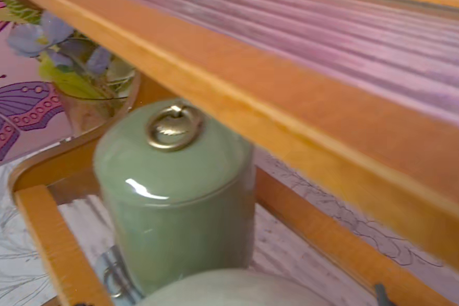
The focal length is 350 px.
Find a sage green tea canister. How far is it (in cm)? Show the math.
Pixel: (173, 165)
Opposite edges: (108, 210), (253, 170)
Span in pixels = sqrt((253 - 108)^2 + (210 - 170)^2) = 150 px
Physical span: about 6.7 cm
Depth = focal length * physical span / span in pixels = 350 * 6.7 / 150 = 15.6 cm
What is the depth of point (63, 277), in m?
0.198
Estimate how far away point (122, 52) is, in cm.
10.7
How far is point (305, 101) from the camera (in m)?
0.066
